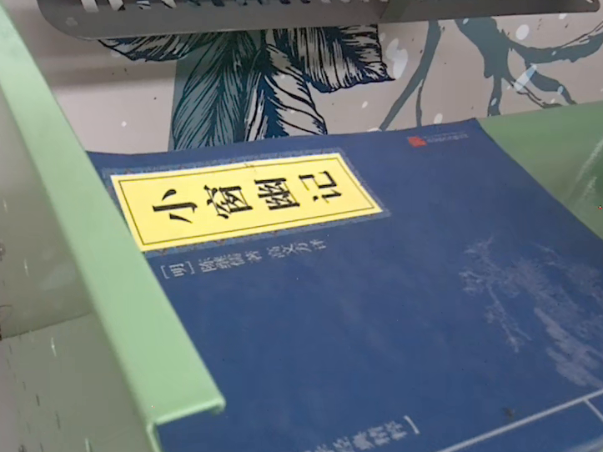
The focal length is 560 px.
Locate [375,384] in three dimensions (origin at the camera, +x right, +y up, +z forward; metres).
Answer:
(0.017, -0.039, 0.153)

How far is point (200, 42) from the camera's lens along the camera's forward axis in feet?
1.59

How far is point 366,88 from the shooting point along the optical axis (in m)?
0.63

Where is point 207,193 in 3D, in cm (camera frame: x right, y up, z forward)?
(-3.2, 1.0, 18.3)

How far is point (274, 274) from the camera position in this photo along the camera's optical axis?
0.17m

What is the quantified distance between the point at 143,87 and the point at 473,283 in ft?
1.17

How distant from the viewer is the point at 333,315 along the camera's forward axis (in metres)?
0.17

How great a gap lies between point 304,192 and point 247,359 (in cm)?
7.3

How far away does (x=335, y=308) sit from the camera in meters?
0.17

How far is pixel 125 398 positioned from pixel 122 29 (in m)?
0.23

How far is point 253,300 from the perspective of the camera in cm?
15.9

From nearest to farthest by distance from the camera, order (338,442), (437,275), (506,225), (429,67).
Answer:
(338,442) → (437,275) → (506,225) → (429,67)

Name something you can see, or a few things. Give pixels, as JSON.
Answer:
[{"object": "shelf", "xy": [81, 340]}]

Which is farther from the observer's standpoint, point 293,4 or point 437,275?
point 293,4

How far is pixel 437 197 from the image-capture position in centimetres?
22.6

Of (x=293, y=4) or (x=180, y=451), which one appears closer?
(x=180, y=451)

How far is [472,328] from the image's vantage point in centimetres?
18.1
